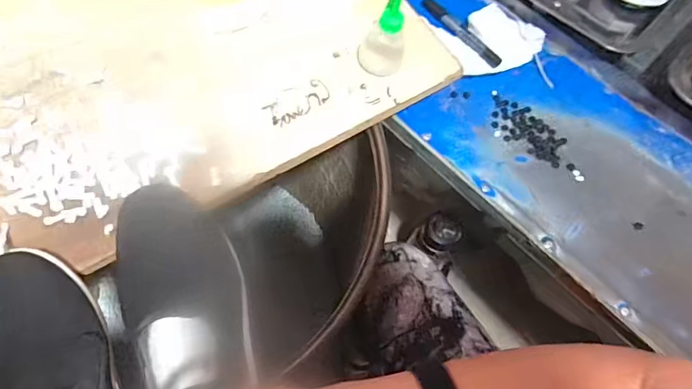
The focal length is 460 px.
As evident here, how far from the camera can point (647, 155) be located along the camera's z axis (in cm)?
56.5

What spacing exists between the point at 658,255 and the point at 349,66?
384 millimetres

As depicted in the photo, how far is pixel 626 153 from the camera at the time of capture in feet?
1.84

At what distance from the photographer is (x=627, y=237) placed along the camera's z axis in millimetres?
506

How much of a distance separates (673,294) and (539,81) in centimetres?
27.8

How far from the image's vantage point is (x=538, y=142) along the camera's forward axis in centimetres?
55.1

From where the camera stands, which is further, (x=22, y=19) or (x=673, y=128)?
(x=673, y=128)

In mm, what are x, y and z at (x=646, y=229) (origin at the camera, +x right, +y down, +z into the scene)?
(322, 37, 514)

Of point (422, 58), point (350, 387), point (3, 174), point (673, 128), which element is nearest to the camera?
point (350, 387)

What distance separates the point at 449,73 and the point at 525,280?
60.8cm

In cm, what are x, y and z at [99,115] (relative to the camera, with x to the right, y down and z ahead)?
(-24.5, -7.8, 43.5)

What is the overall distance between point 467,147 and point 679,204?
250 millimetres

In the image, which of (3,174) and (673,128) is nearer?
(3,174)

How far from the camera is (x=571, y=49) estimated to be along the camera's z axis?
1.964ft

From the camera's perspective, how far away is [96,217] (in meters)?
0.40

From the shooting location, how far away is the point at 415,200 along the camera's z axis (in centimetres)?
117.1

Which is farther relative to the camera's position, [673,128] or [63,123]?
[673,128]

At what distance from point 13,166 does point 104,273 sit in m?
0.13

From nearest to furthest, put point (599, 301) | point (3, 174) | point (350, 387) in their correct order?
point (350, 387), point (3, 174), point (599, 301)

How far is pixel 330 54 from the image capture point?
50.8cm

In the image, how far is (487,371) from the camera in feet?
0.97

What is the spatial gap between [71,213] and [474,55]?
494 millimetres

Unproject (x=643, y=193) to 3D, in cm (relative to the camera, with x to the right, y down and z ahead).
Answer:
(34.1, -0.2, 54.7)
